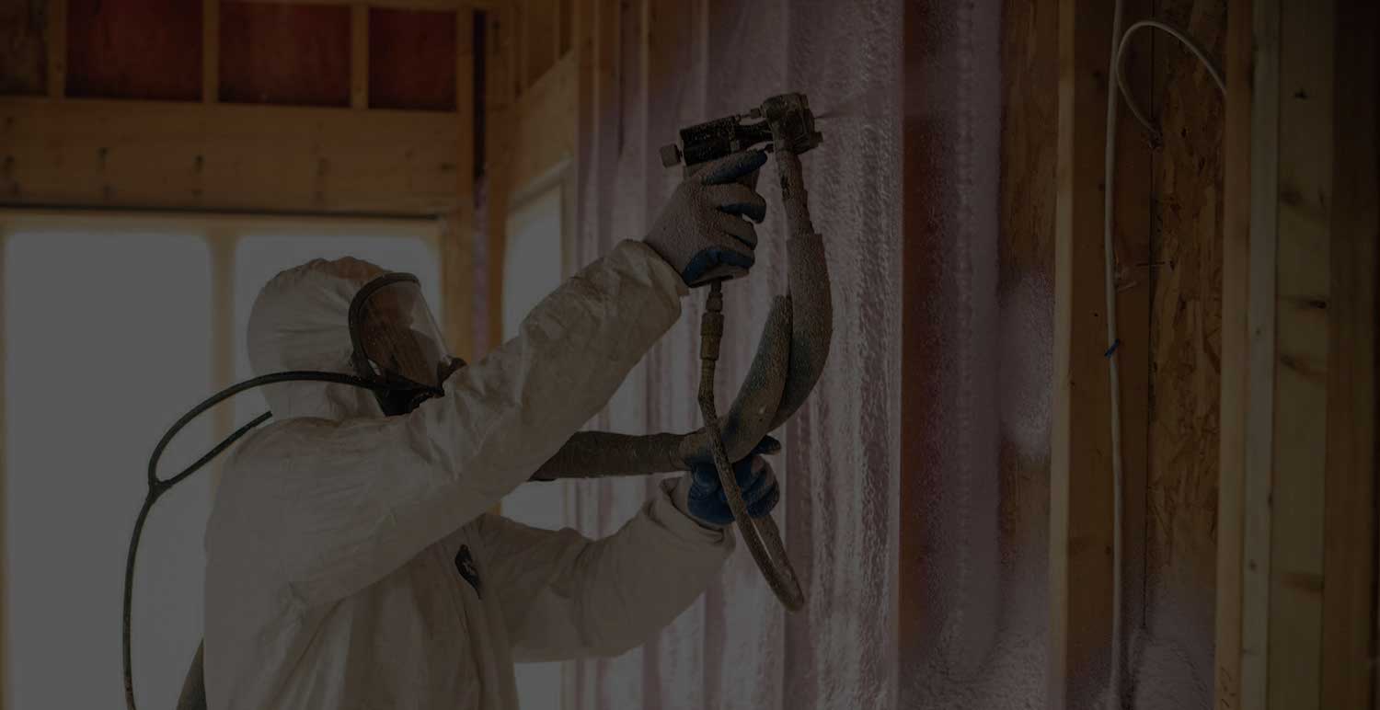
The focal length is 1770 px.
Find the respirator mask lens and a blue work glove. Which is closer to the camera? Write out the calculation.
Respirator mask lens: at (397, 336), depth ≈ 252.7 cm
Blue work glove: at (711, 221), depth ≈ 216.2 cm
Comparison: 216.2 < 252.7
Closer to the camera: blue work glove
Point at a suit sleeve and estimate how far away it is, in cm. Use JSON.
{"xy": [455, 436], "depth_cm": 213.5}
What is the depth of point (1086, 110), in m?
2.315
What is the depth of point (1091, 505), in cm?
233.7
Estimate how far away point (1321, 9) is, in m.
1.927
